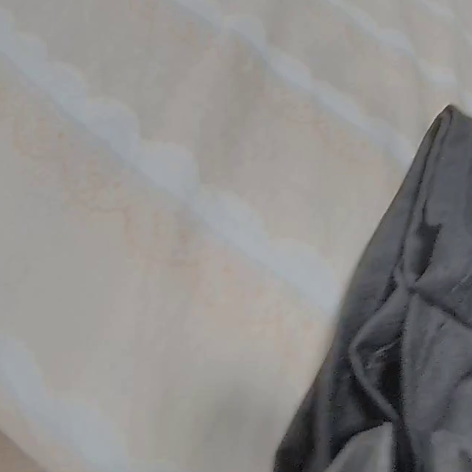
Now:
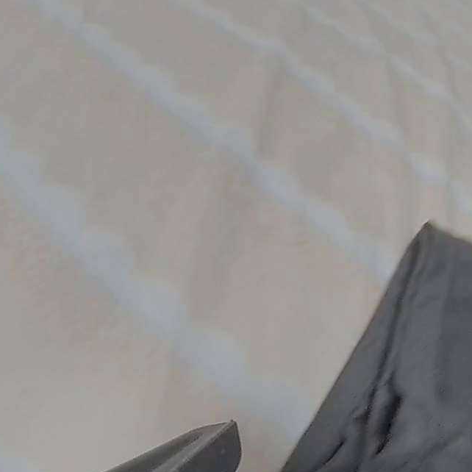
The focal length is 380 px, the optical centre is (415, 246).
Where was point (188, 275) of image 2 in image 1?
[199, 140]
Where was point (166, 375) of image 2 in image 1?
[172, 234]
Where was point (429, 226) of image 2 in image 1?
[449, 109]
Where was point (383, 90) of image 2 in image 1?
[390, 5]
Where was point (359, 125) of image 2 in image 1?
[369, 30]
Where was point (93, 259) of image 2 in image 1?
[98, 125]
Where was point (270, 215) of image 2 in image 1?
[285, 94]
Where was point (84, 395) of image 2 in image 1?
[77, 255]
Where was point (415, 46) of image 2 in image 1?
out of view
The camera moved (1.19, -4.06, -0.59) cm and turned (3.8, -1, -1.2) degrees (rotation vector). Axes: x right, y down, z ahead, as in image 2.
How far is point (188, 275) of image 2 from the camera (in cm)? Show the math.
In image 1: (199, 140)
Lens distortion: too large to triangulate
Depth ≈ 12.7 cm
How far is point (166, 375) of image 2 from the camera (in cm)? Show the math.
In image 1: (172, 234)
Lens distortion: too large to triangulate
Depth ≈ 10.8 cm
